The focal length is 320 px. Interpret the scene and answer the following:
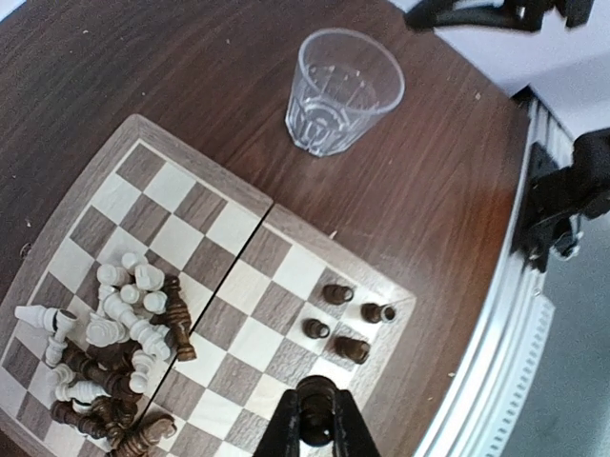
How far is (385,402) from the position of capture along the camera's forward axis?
258mm

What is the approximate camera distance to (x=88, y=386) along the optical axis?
164 mm

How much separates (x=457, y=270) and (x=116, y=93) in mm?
382

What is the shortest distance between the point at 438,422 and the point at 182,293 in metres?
0.267

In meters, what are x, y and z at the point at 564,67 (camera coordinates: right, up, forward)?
(0.406, 0.277, 0.359)

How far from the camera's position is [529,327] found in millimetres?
321

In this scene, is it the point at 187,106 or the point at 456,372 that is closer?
the point at 187,106

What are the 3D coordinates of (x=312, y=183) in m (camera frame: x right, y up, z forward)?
(-0.002, 0.049, 0.282)

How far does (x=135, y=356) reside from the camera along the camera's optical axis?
172mm

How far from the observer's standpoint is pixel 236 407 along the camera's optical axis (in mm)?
203

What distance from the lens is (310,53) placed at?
0.217 metres

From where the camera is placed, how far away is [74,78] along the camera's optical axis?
23.6 centimetres

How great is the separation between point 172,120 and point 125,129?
49mm

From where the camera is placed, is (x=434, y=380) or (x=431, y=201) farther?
(x=431, y=201)

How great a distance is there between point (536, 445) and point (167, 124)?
1.871 feet

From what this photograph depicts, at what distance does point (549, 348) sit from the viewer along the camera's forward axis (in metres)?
0.327

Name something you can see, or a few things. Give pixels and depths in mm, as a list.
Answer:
- standing dark men [353, 349]: 206 mm
- board [239, 228]: 230 mm

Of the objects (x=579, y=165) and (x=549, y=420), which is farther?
(x=549, y=420)
